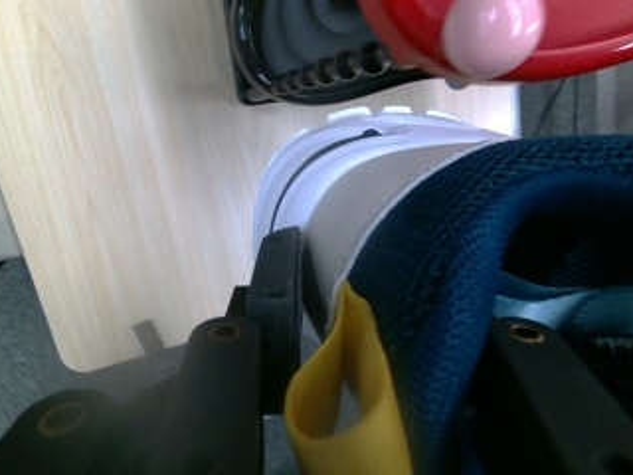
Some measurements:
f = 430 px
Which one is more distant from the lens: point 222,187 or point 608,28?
point 222,187

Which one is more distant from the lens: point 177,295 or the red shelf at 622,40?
point 177,295

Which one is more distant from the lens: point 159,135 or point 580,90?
point 580,90

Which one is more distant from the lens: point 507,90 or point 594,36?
point 507,90

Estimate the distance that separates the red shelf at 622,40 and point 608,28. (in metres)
0.007 m

